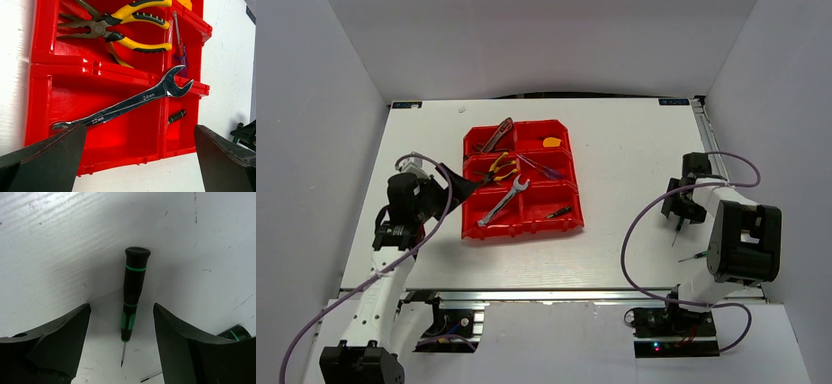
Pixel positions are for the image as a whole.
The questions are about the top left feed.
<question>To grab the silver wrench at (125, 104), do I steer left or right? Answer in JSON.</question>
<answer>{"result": "left"}</answer>
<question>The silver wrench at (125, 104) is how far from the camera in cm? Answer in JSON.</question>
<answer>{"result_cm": 28.0}</answer>
